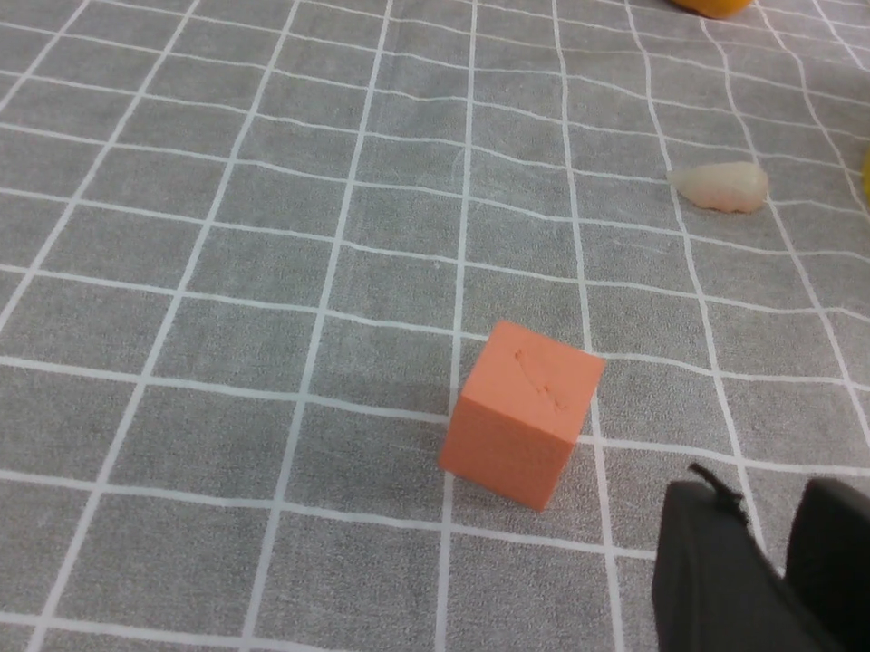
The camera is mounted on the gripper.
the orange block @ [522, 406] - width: 34 millimeters.
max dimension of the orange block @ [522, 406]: 48 millimeters.
